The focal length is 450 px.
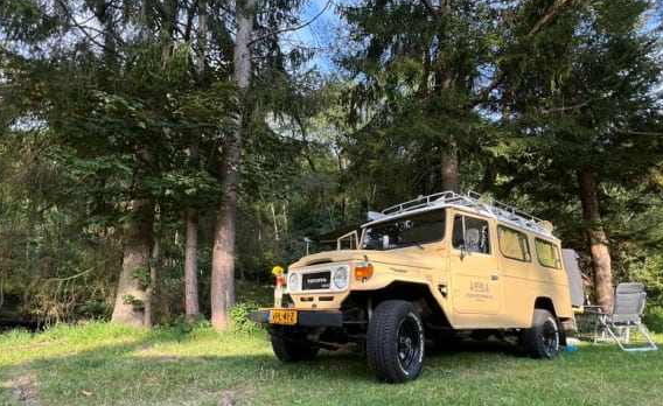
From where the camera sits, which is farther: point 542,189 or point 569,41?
point 542,189

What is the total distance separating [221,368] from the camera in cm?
563

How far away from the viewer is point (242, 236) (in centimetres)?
1228

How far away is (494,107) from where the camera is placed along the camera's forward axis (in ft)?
37.1

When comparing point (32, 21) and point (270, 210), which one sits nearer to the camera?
point (32, 21)

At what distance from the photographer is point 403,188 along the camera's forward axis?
11619mm

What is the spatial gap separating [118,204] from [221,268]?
9.42 ft

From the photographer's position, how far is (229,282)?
393 inches

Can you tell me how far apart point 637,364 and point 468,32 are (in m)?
7.02

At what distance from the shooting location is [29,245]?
11.2m

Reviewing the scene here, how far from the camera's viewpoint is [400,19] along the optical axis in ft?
36.4

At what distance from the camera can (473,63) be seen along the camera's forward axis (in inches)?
401

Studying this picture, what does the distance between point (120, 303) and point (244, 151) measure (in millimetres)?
4493

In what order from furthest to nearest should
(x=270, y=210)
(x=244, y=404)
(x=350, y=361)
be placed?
(x=270, y=210)
(x=350, y=361)
(x=244, y=404)

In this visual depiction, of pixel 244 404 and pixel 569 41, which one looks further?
pixel 569 41

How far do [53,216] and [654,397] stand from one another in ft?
39.6

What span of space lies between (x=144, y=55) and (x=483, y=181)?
9.02m

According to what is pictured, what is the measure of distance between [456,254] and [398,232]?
102 centimetres

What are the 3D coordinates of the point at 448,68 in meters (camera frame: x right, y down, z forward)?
(2.66, -3.05, 10.54)

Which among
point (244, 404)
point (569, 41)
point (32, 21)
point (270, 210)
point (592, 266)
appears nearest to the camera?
point (244, 404)

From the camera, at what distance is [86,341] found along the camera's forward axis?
815 centimetres

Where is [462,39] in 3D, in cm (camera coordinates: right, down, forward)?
(277, -346, 988)

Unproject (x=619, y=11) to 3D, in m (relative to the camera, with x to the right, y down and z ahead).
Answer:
(6.22, -4.14, 10.22)
